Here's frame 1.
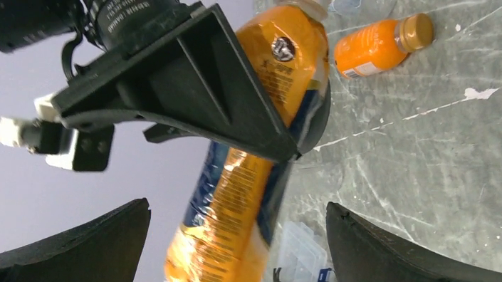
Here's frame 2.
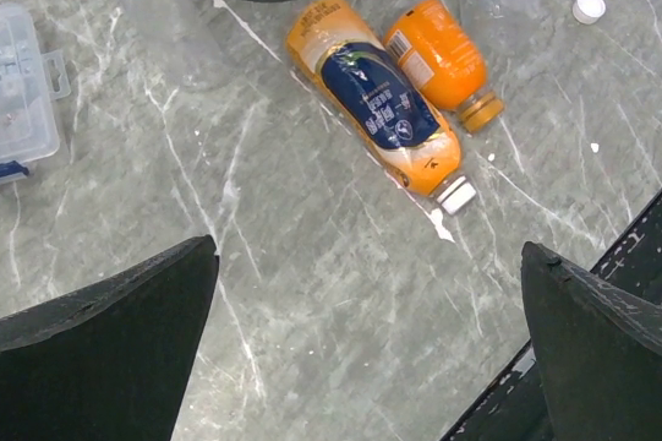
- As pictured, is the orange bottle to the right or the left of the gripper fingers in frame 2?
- right
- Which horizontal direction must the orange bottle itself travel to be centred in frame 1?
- left
